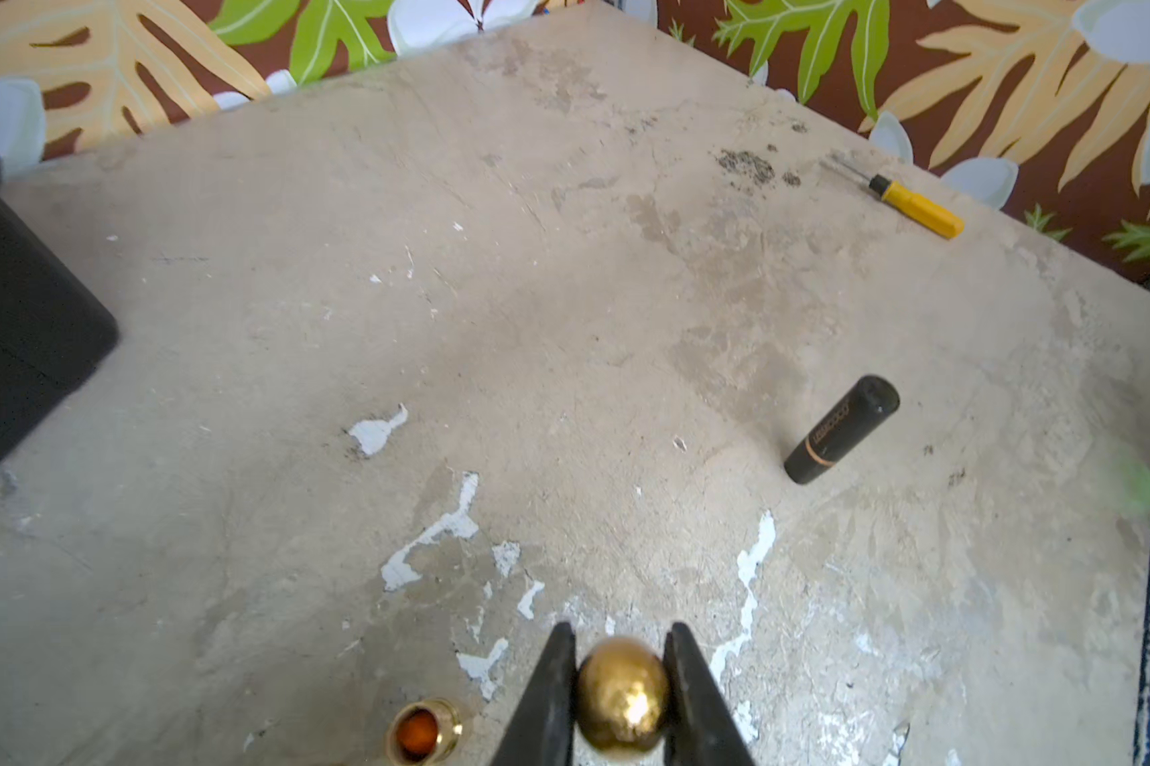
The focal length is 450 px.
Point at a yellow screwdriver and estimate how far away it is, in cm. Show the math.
Pixel: (913, 205)
Opposite edges: (829, 157), (960, 232)
Size in the image = √((960 - 829)² + (232 - 157)²) = 151 px
Physical size ≈ 14.1 cm
Depth = focal length · physical size / size in the image = 450 · 14.1 / 151 = 42.0 cm
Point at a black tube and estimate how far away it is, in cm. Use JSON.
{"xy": [872, 400], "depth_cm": 20.1}
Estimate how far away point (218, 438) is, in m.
0.233
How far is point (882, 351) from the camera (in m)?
0.330
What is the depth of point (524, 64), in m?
0.484
